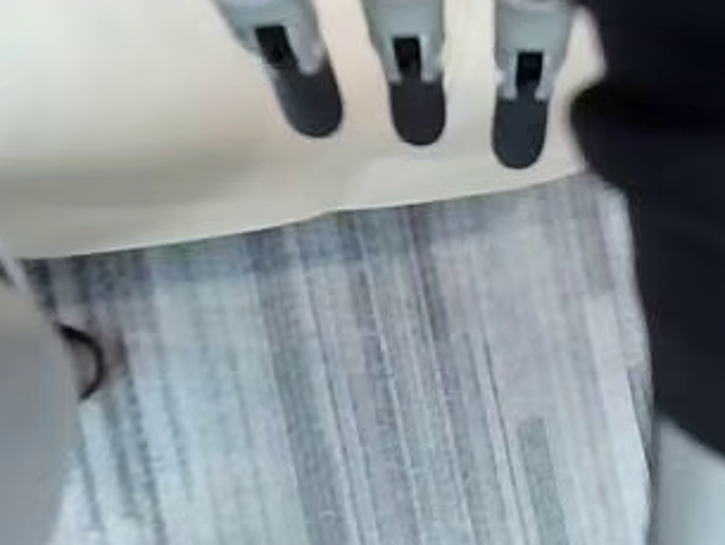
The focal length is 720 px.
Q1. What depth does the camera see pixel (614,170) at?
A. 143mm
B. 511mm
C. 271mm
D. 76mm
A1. D

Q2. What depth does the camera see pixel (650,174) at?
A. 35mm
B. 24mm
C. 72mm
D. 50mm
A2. C

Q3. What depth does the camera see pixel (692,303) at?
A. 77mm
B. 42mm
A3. A

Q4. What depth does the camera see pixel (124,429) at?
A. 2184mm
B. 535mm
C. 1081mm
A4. B

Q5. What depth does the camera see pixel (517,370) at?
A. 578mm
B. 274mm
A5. A

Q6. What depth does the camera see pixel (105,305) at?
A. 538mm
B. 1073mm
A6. A

